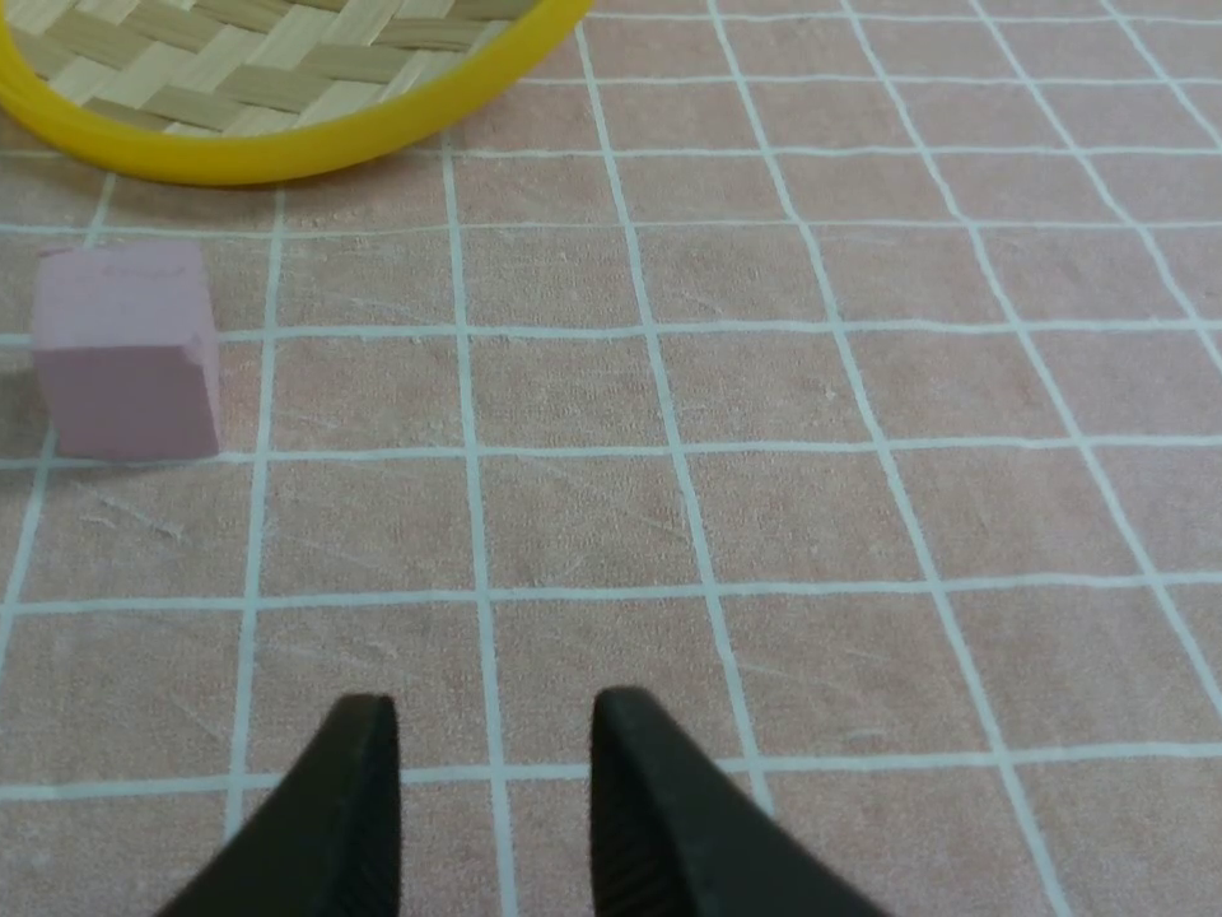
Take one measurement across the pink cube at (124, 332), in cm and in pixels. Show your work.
Physical span ≈ 4.7 cm
Endpoints: (122, 246), (129, 459)
Apparent span = sqrt((129 - 122)^2 + (459 - 246)^2) = 213 px
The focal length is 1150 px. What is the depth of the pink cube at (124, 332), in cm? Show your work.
Depth = focal length * physical span / apparent span = 1150 * 4.7 / 213 = 25.4 cm
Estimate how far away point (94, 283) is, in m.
0.248
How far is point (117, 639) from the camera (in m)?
0.231
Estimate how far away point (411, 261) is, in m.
0.307
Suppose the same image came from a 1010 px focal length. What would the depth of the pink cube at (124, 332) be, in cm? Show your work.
Depth = focal length * physical span / apparent span = 1010 * 4.7 / 213 = 22.3 cm
